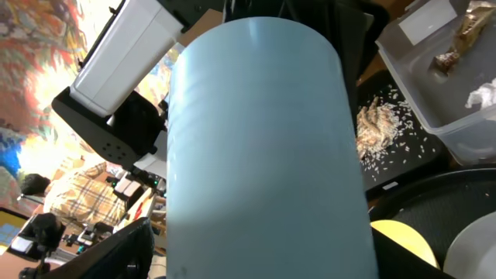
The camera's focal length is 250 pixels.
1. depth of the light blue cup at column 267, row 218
Approx. 6.0 centimetres.
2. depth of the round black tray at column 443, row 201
Approx. 35.4 centimetres.
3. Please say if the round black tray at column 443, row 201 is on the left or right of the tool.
Right.
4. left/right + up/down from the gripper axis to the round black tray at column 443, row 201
Right by 28.0 centimetres, down by 15.7 centimetres.
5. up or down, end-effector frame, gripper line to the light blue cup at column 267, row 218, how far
Up by 2.9 centimetres.
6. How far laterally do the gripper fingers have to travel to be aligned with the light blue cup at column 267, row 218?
Right by 0.6 centimetres.
